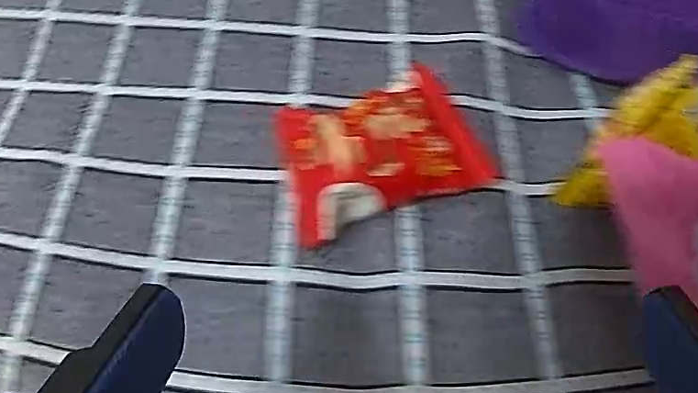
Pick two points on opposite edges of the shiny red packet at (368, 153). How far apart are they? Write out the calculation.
True size ≈ 6.9 cm
Endpoints: (289, 182), (465, 119)
Size in the image = √((465 − 289)² + (182 − 119)²) = 187 px
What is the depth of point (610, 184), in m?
0.173
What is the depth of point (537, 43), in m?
0.259
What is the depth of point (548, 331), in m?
0.175
